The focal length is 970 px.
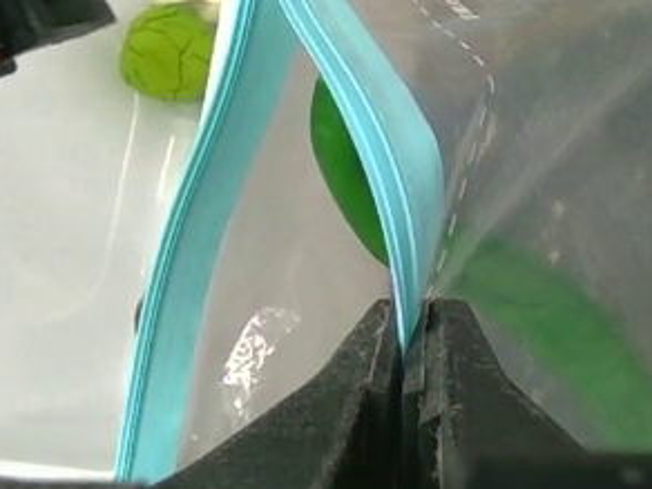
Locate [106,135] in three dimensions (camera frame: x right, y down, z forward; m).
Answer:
(-0.154, -0.079, 0.720)

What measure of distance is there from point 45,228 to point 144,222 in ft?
0.233

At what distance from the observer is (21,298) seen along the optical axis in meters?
0.662

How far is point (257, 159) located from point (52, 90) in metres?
0.544

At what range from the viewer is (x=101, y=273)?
699 mm

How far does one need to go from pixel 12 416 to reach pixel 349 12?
0.531m

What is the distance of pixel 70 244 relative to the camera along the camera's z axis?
689mm

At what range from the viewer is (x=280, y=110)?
0.188 meters

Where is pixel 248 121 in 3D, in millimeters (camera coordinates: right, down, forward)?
(-14, -23, 187)

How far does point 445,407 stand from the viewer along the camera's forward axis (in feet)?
0.330

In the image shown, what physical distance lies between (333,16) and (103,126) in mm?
579

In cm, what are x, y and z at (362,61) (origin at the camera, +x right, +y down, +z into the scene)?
(0.6, -3.0, 15.8)

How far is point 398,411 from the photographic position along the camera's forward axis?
0.118 m

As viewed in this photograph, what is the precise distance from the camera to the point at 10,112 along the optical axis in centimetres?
67.7

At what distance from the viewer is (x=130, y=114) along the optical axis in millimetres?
733

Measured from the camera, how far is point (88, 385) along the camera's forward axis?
26.57 inches

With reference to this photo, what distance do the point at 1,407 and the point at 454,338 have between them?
564mm
